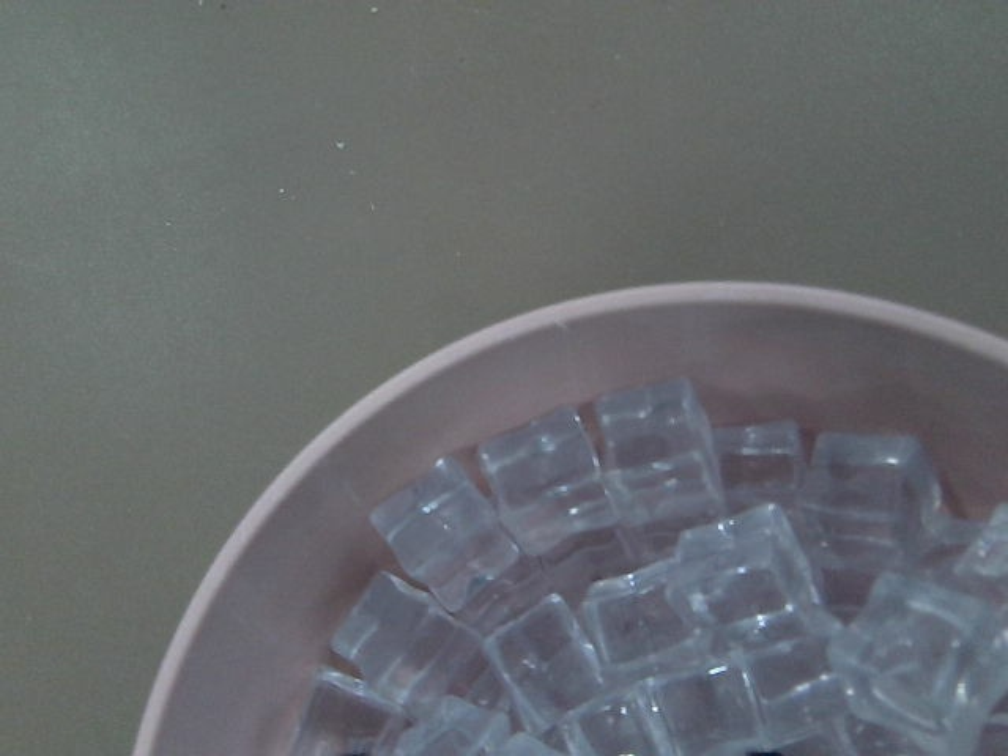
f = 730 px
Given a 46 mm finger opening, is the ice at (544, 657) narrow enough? yes
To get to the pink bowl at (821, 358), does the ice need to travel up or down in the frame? up
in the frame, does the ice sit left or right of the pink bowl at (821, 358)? left
